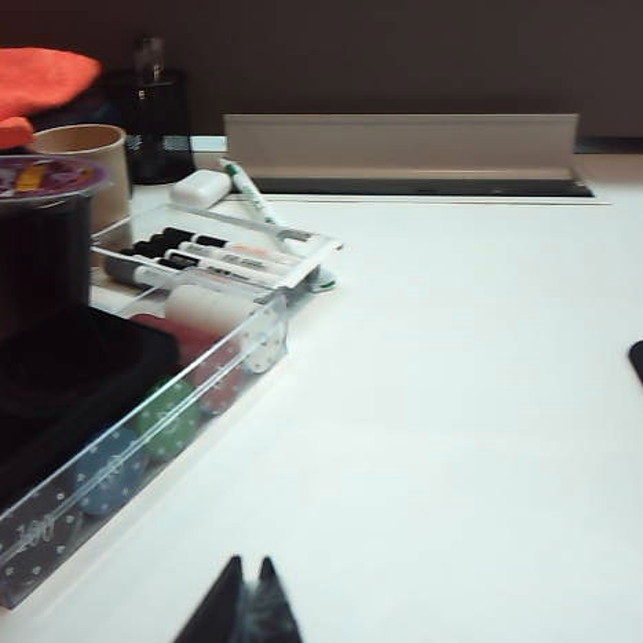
> How far must the jaws travel forward to reach the level of the cup seen at (17,209)? No need to be exact. Don't use digits.
twenty-one centimetres
> Looking at the gripper, is the cup seen at (17,209) off to its left or its right?
left
